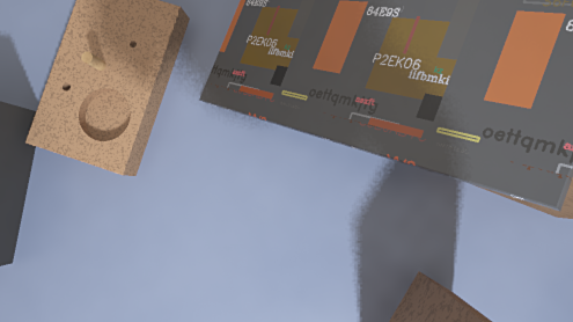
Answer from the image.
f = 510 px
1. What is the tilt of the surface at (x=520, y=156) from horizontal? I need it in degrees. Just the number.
37
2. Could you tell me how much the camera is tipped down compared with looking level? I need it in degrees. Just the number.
85
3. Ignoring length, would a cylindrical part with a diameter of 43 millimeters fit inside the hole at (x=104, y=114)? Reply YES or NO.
NO
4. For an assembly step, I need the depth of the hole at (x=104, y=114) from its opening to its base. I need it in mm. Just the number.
9
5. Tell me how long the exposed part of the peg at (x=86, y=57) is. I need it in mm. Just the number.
18
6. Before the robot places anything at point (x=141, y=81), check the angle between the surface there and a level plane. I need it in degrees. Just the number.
0
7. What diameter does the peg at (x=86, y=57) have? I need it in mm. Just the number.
6
